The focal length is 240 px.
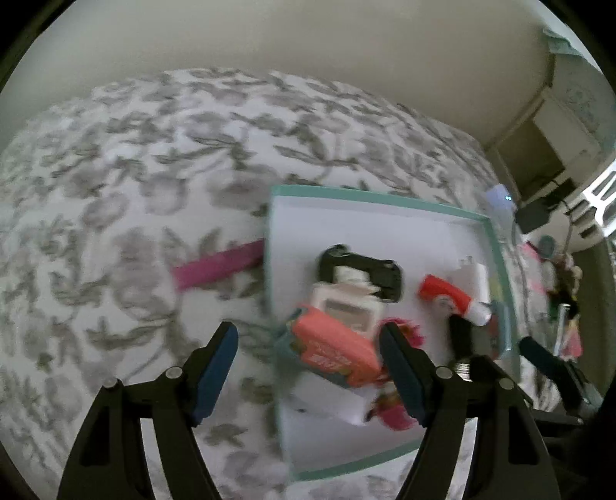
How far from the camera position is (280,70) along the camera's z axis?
32.4 centimetres

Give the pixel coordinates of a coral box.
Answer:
[330,350]

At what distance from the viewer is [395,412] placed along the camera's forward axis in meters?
0.13

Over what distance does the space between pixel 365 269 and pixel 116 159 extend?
306 mm

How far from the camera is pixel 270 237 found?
172 mm

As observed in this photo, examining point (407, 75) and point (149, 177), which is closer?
point (149, 177)

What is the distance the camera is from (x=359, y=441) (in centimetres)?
15.6

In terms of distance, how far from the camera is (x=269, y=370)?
0.17m

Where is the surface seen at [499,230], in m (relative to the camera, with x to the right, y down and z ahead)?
(0.331, -0.059, 0.305)

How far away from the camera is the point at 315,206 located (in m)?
0.22

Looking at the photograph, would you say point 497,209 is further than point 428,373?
Yes

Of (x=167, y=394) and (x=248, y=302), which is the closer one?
(x=167, y=394)

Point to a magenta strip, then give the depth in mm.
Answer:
(219,265), 184 mm

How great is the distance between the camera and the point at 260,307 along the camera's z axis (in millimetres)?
185

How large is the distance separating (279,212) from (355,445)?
0.22 metres

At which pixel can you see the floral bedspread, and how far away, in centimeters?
(134, 173), 19.8 centimeters

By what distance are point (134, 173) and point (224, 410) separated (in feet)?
0.84

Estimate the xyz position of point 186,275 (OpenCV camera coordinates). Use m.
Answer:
(-0.099, 0.009, 0.175)

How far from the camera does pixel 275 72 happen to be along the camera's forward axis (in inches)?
12.50

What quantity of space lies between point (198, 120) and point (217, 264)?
20.5cm
